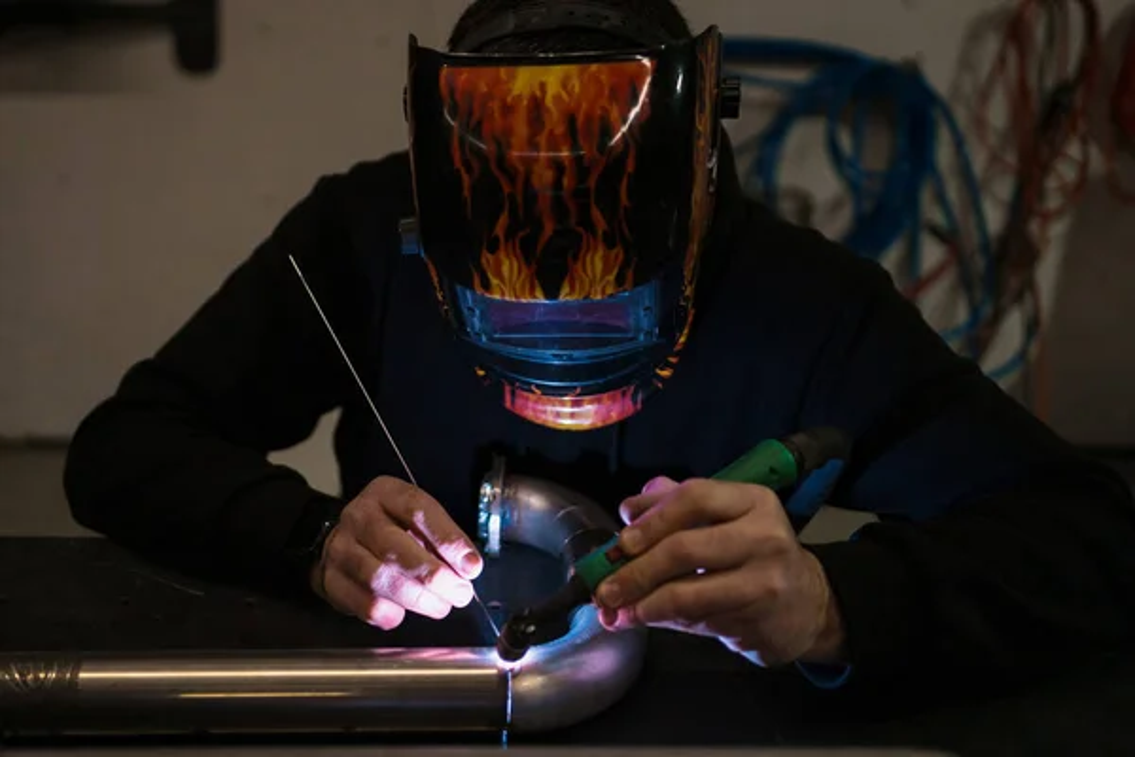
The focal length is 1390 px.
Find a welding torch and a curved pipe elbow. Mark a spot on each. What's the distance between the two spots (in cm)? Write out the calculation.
Welding torch: at (755, 466), depth ≈ 84.5 cm
Curved pipe elbow: at (587, 640), depth ≈ 82.1 cm
Difference across the image ≈ 14.4 cm
Depth difference = 84.5 - 82.1 = 2.4 cm
Distance = √(difference across the image² + depth difference²) = √(14.4² + 2.4²) = 14.6 cm
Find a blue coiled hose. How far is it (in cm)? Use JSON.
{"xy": [882, 186], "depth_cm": 171.8}
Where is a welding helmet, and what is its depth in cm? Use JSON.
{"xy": [568, 209], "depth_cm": 85.9}
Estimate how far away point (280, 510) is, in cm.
97.0
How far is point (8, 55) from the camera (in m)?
1.638
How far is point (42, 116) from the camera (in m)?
1.668
